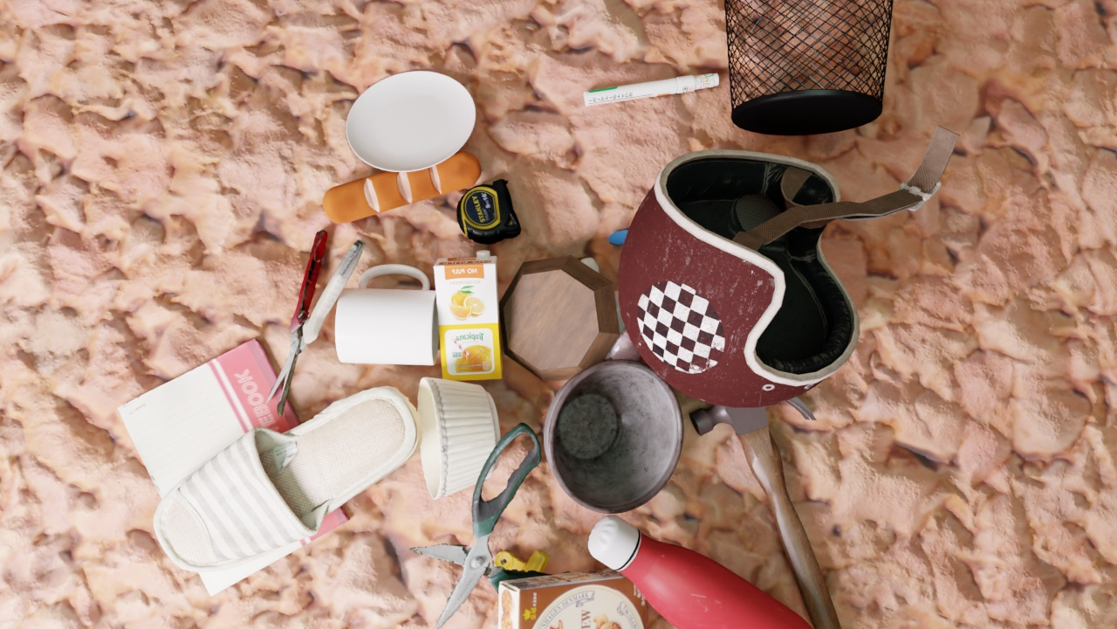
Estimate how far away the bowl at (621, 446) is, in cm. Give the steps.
Opposite edges: (612, 359), (612, 513)
Actual span across the line of sight: about 14.9 cm
Span in the image = 513 - 359 = 154 px
Focal length: about 800 px
Distance = focal length * actual span / span in the image = 800 * 14.9 / 154 = 77.4 cm
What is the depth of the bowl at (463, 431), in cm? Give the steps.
Opposite edges: (430, 377), (438, 498)
Actual span across the line of sight: about 11.7 cm
Span in the image = sqrt((438 - 430)^2 + (498 - 377)^2) = 121 px
Distance = focal length * actual span / span in the image = 800 * 11.7 / 121 = 77.4 cm
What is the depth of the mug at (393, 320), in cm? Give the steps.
Opposite edges: (335, 314), (436, 314)
Actual span across the line of sight: about 10.1 cm
Span in the image = 436 - 335 = 101 px
Distance = focal length * actual span / span in the image = 800 * 10.1 / 101 = 80.0 cm
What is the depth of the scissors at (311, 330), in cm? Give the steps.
Opposite edges: (341, 259), (281, 415)
Actual span across the line of sight: about 16.1 cm
Span in the image = sqrt((341 - 281)^2 + (415 - 259)^2) = 167 px
Distance = focal length * actual span / span in the image = 800 * 16.1 / 167 = 77.1 cm
